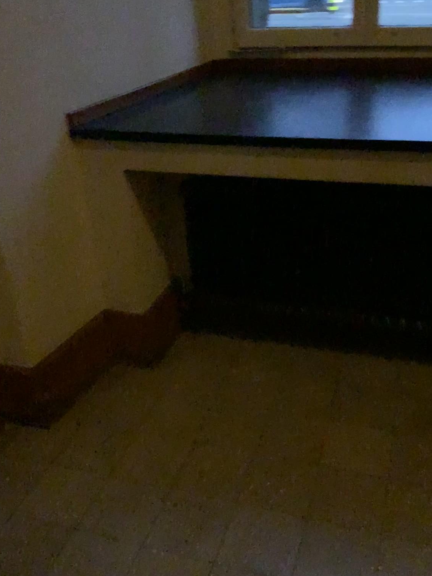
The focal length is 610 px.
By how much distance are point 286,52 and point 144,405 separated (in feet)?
5.27

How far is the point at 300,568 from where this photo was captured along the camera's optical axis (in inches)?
61.0

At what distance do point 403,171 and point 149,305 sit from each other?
1.07 meters

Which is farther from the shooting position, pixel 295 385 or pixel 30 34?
pixel 295 385

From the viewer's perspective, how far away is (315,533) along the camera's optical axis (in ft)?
5.36

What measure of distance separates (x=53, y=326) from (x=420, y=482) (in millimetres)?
1264

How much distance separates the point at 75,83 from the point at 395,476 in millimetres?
1568

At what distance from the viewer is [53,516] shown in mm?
1743

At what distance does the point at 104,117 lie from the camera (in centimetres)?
205

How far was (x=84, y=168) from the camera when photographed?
204 centimetres

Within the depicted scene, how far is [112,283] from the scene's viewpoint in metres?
2.24

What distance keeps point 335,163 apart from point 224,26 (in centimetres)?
123

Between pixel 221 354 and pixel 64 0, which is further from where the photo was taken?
pixel 221 354

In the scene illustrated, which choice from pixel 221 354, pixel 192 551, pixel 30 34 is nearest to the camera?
pixel 192 551

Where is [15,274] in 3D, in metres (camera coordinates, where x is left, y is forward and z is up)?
(0.61, 1.87, 0.04)

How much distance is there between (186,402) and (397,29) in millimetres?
1692

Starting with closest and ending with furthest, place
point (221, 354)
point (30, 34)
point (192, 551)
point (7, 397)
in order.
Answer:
point (192, 551), point (30, 34), point (7, 397), point (221, 354)

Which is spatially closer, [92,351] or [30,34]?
[30,34]

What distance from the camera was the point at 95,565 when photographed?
160 cm

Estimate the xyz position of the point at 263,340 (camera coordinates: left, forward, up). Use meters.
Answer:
(-0.19, 2.44, -0.21)

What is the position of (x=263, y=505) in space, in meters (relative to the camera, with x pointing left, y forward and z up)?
(-0.14, 1.73, -0.61)

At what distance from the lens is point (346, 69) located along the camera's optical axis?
258cm

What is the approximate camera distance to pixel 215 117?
2562 mm
